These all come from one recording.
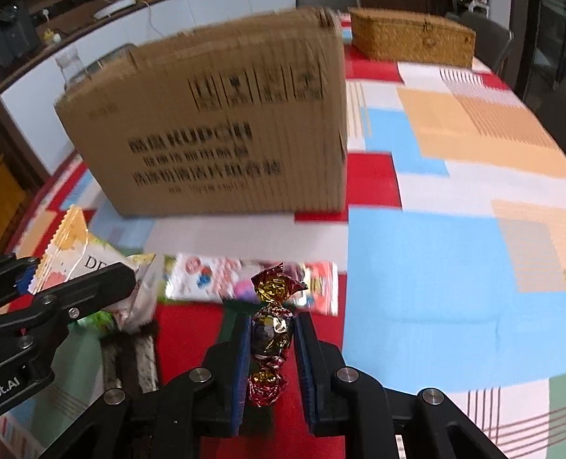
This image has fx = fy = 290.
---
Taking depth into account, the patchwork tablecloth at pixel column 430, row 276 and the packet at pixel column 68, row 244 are 24 centimeters apart.
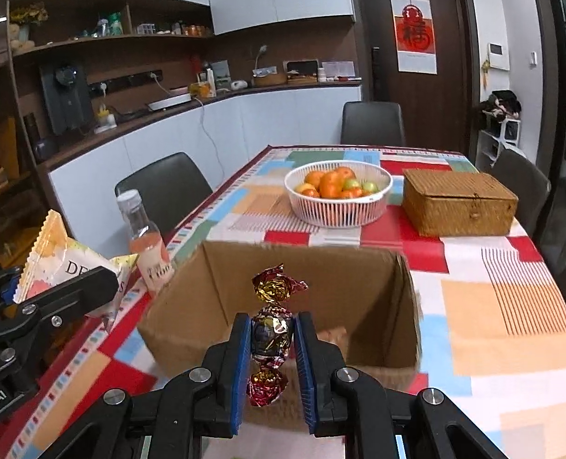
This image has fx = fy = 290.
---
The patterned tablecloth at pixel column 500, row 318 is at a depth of 33 centimeters.
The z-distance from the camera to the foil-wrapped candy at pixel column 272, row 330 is 11 centimeters.
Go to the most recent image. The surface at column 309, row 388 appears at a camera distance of 7 centimeters.
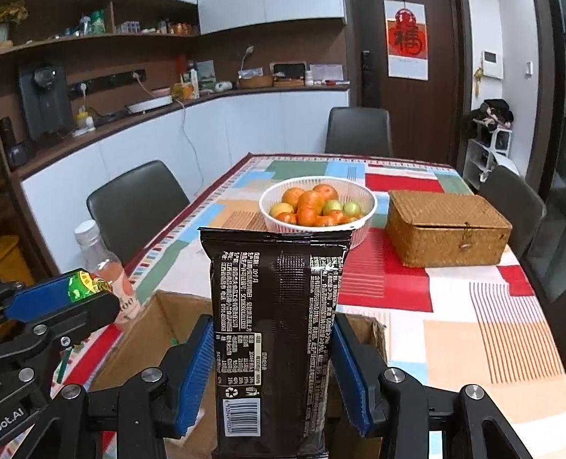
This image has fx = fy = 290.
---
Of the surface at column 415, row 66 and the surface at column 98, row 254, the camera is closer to the surface at column 98, row 254.
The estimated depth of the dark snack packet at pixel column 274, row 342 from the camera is 11 centimeters.
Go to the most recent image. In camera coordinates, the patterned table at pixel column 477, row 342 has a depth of 34 centimeters.
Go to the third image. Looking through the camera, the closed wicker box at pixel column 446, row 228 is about 46 centimeters away.
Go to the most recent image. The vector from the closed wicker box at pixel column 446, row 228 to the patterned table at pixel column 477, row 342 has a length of 21 centimeters.
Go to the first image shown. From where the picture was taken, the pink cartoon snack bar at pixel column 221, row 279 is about 20 centimeters away.
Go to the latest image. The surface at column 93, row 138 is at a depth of 92 centimeters.
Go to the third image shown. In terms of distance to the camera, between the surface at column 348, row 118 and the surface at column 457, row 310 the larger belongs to the surface at column 348, row 118.
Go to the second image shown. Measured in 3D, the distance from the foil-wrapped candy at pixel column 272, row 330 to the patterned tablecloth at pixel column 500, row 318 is 42 centimeters.
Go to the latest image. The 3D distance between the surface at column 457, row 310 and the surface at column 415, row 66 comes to 219 centimeters.
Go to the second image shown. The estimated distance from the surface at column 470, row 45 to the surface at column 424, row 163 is 165 centimeters.
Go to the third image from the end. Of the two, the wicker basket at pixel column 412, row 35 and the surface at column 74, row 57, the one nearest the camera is the surface at column 74, row 57.
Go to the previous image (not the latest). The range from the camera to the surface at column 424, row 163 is 94 centimeters.
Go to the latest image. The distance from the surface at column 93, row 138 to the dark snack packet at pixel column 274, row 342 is 118 centimeters.
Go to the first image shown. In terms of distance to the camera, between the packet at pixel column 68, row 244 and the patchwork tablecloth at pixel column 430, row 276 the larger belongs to the patchwork tablecloth.
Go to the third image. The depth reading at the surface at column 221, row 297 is 11 centimeters.
